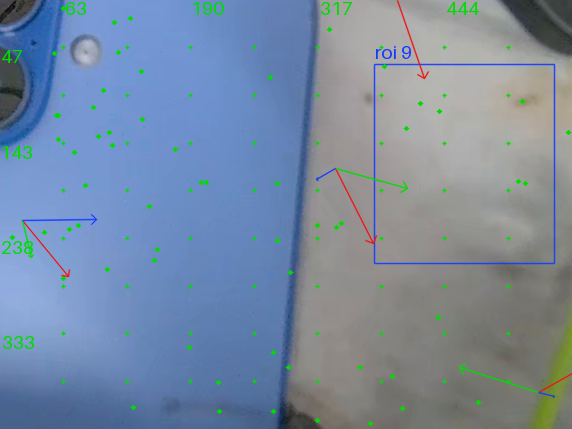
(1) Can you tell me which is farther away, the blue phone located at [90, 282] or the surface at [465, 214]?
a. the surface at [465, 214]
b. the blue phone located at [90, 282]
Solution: a
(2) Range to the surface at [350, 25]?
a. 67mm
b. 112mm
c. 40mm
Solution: b
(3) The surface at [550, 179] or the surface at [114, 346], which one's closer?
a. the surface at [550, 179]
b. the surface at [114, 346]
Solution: b
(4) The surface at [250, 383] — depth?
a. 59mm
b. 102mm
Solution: b
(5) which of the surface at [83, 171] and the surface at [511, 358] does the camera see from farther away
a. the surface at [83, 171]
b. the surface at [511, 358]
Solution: b
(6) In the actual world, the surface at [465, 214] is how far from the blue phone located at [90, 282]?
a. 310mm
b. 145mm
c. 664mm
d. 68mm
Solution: d
